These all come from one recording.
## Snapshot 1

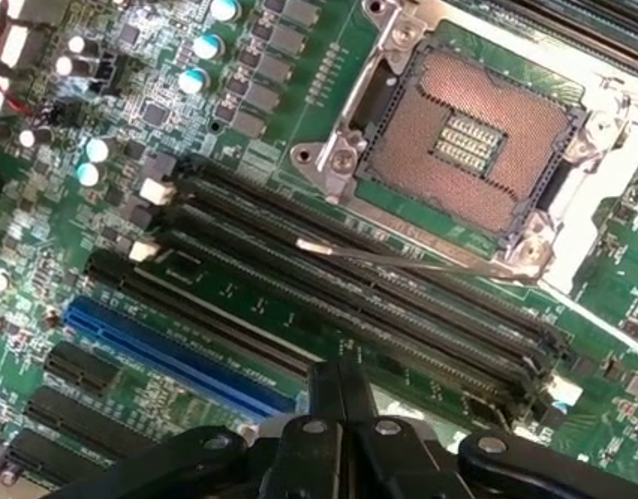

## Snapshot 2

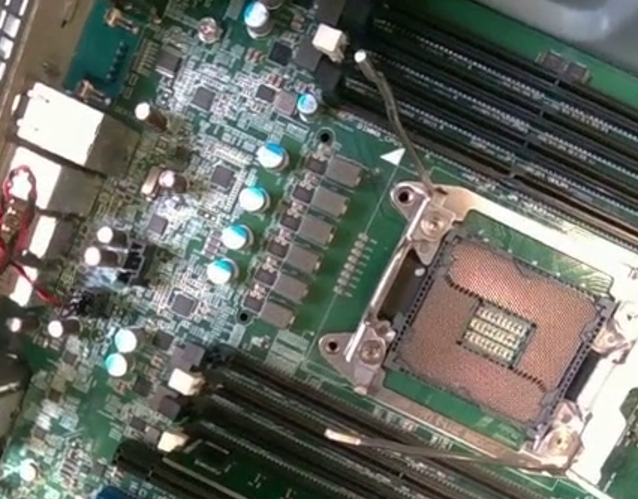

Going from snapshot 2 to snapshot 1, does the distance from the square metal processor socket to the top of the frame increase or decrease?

Decrease

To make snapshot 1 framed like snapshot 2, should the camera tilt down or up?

Up

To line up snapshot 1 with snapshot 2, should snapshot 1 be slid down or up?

Down

